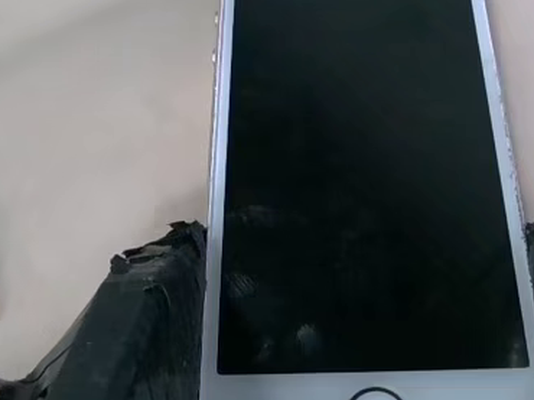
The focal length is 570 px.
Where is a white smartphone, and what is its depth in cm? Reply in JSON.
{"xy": [371, 341], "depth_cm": 9.4}
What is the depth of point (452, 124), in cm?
11.1
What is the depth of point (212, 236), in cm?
10.3
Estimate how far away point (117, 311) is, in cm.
6.8
